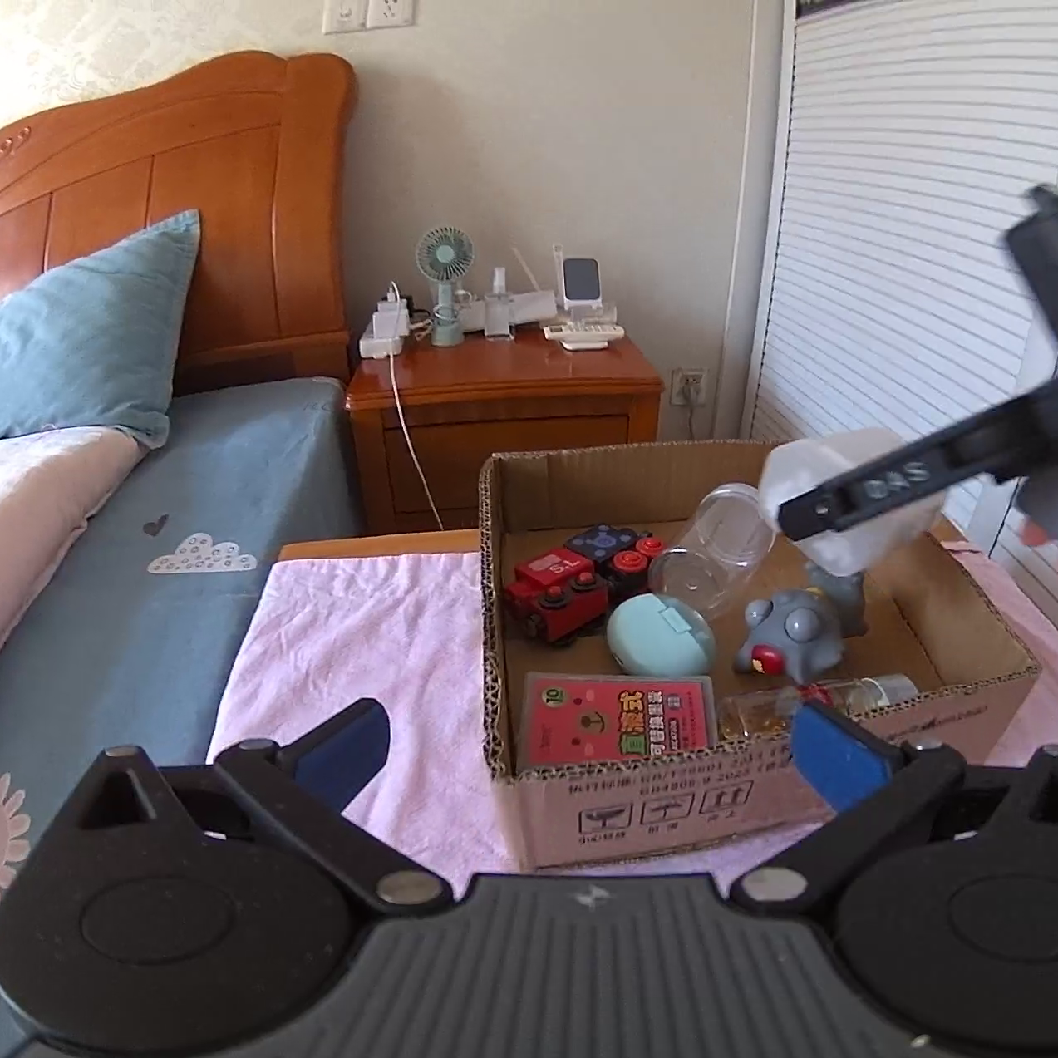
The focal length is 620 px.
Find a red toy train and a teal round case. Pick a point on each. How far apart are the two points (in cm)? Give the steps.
Red toy train: pixel (557, 587), depth ≈ 32.2 cm
Teal round case: pixel (661, 637), depth ≈ 30.5 cm
Gap across the image ≈ 5.8 cm
Depth gap = 32.2 − 30.5 = 1.7 cm
Straight-line distance = √(gap across the image² + depth gap²) = √(5.8² + 1.7²) = 6.0 cm
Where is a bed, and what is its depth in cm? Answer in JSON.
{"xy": [141, 533], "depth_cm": 57.1}
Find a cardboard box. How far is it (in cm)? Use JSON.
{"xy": [773, 803], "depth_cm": 23.7}
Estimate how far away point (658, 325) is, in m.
1.256
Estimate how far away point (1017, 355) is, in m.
0.576
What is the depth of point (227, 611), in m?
0.491
